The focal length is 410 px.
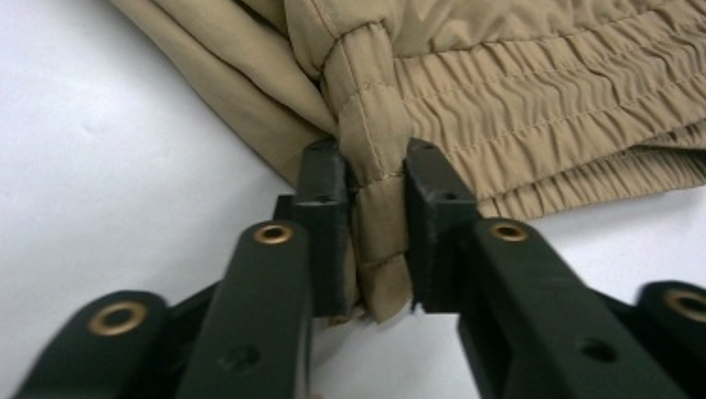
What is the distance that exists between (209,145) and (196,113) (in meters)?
0.011

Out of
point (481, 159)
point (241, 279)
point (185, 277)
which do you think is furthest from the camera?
point (481, 159)

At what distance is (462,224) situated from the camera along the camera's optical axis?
0.262ft

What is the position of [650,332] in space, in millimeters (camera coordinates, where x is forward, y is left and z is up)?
(59, -43, -19)

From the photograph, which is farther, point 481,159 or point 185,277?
point 481,159

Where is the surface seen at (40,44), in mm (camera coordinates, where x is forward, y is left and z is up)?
(108, 84, 42)

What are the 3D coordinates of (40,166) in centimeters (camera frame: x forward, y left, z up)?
(9.5, 7.4, 0.8)

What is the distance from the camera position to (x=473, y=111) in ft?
0.435

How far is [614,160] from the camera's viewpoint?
151 mm

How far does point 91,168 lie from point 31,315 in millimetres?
35

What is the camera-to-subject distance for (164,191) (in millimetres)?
102

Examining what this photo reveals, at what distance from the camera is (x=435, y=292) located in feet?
0.270

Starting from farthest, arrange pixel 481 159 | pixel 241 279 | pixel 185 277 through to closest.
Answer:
1. pixel 481 159
2. pixel 185 277
3. pixel 241 279

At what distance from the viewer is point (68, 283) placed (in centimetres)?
8.7

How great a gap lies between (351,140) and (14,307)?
0.263 ft

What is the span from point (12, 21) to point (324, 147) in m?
0.091

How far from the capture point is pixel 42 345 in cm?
8.1

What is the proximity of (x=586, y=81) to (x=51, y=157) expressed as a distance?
166 mm

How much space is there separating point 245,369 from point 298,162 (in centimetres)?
6.8

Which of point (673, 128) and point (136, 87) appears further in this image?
point (673, 128)

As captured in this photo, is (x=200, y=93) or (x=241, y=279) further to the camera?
(x=200, y=93)

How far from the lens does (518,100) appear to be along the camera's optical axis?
137 mm

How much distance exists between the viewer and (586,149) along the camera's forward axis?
141 mm
